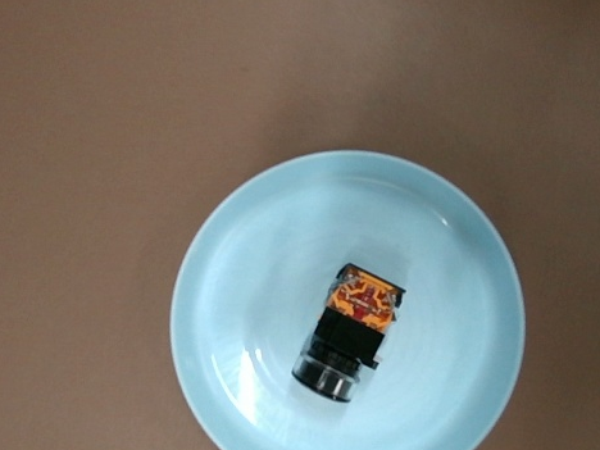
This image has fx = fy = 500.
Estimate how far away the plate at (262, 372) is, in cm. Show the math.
Real size ≈ 18.6 cm
Opposite edges: (192, 412), (500, 240)
Apparent size = sqrt((500 - 192)^2 + (412 - 240)^2) = 353 px
Distance = focal length * real size / apparent size = 500 * 18.6 / 353 = 26.3 cm
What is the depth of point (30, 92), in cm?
27.6
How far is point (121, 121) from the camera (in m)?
0.276
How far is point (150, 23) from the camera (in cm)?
27.1
